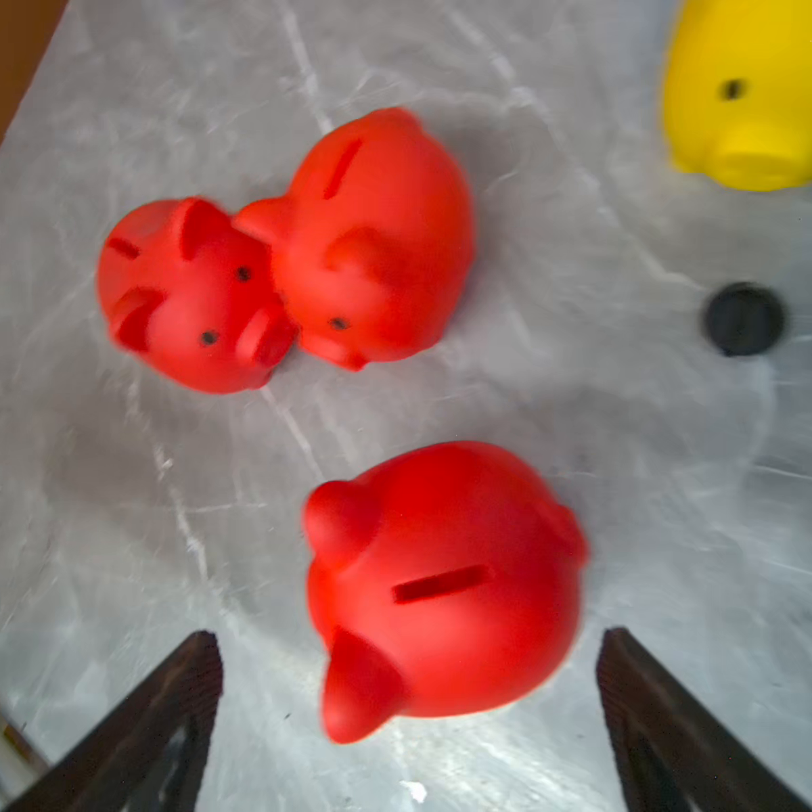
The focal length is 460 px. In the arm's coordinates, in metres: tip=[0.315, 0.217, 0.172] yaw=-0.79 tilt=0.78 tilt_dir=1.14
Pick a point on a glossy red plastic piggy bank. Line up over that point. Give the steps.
Glossy red plastic piggy bank: pixel (440, 549)
Spot straight below the gripper: (472, 608)
Offset right in the image ≈ -0.011 m
Offset up in the image ≈ 0.018 m
Image right, in the arm's axes = (cos(yaw), sin(yaw)) = (cos(-0.79), sin(-0.79)) = (0.704, -0.710)
Image up, in the arm's axes = (-sin(yaw), cos(yaw)) = (0.710, 0.704)
Move = offset right × image right + offset up × image up = -0.011 × (0.704, -0.710) + 0.018 × (0.710, 0.704) = (0.005, 0.020) m
Goal = tip + move = (0.315, 0.217) + (0.005, 0.020) = (0.320, 0.237) m
Length of the move = √(0.005² + 0.020²) = 0.021 m
Lined up before moving (within 0.02 m)? 0.021 ≥ 0.02, so no
